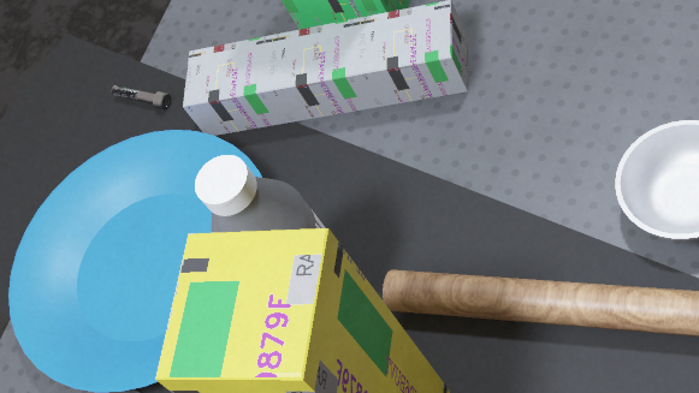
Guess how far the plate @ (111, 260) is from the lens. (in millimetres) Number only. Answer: 866
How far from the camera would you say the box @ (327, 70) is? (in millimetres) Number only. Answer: 836
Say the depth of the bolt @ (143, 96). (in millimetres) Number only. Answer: 925
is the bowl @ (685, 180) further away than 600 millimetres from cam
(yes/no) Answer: Yes
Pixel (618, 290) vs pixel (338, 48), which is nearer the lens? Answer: pixel (618, 290)
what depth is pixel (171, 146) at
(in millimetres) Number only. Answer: 881
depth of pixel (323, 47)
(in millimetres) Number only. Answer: 847
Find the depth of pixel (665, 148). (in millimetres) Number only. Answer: 753
